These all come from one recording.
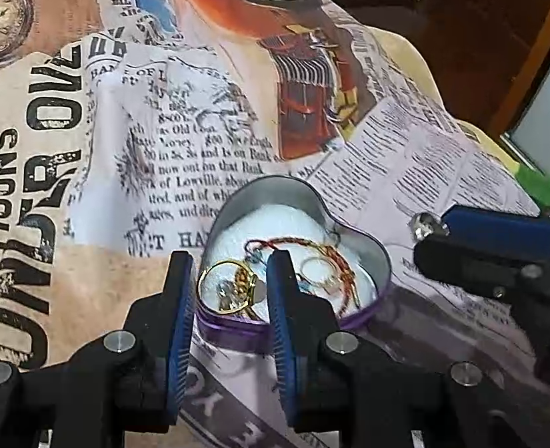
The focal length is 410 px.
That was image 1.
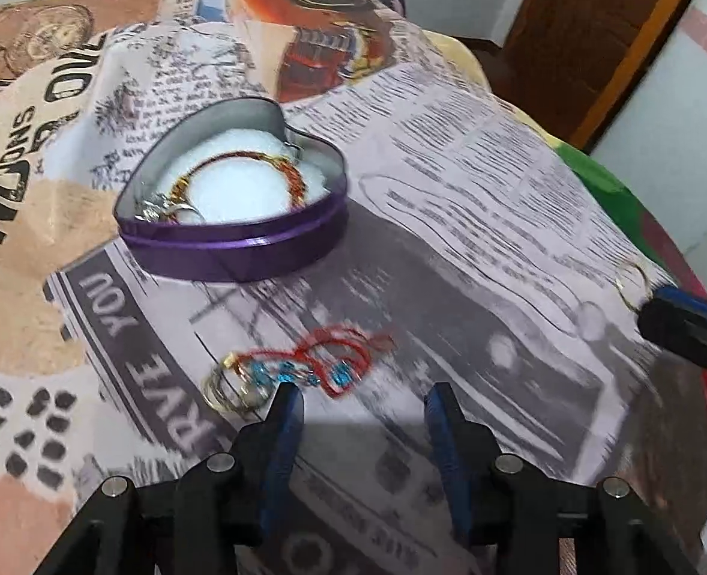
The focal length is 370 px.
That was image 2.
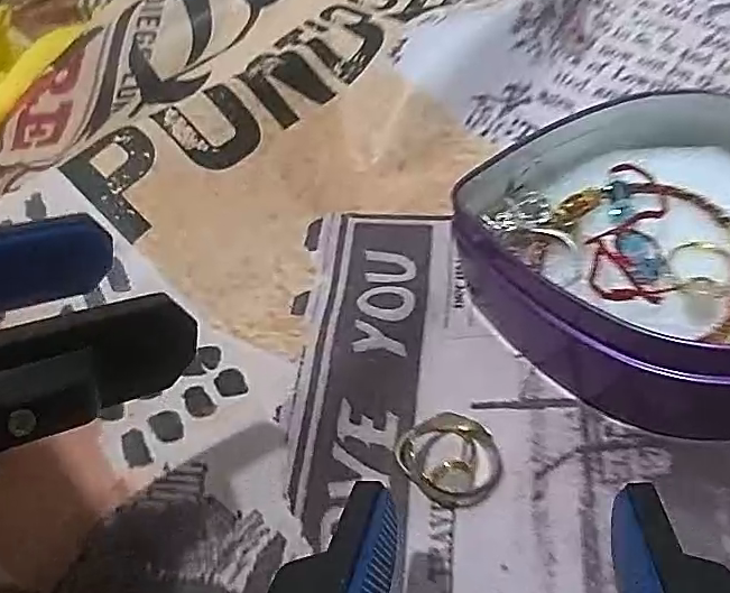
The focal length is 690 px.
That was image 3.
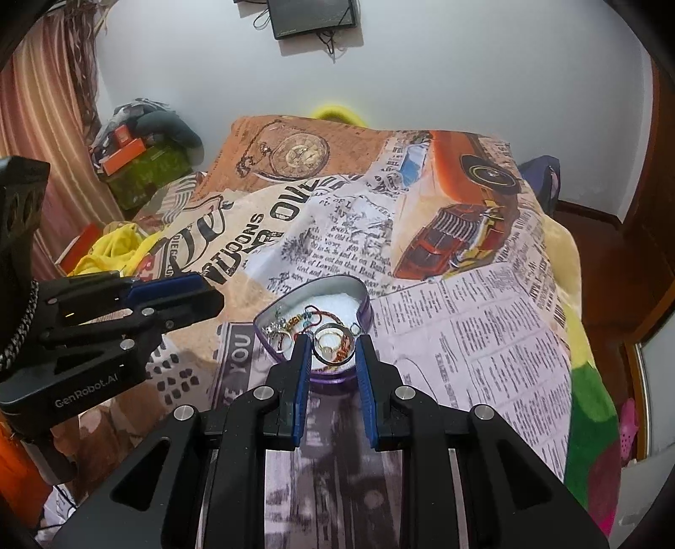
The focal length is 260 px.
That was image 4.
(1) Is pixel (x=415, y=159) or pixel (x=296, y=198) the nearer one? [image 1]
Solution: Pixel (x=296, y=198).
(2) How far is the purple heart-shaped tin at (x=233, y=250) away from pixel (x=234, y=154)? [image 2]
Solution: Approximately 59 millimeters.
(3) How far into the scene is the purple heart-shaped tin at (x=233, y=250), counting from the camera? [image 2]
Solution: Approximately 134 millimeters.
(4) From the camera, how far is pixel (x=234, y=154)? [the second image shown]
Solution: Approximately 163 millimeters.
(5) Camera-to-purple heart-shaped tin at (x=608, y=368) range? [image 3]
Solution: Approximately 148 millimeters.
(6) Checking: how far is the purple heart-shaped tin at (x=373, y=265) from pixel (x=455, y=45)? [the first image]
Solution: Approximately 2008 millimeters.
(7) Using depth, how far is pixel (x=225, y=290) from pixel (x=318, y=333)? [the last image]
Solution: Approximately 121 millimeters.
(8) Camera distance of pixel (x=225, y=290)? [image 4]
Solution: Approximately 263 millimeters.
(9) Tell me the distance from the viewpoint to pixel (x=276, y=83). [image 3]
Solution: Approximately 229 millimeters.
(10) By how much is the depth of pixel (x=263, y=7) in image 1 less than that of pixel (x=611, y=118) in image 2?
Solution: 326 millimeters.
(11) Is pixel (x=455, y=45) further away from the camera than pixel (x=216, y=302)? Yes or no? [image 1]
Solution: Yes.
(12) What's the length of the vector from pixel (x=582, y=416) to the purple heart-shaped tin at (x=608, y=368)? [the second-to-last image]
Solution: Approximately 18 millimeters.
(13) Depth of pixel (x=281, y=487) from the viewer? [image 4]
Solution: Approximately 131 millimeters.
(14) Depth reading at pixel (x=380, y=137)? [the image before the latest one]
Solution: Approximately 230 millimeters.
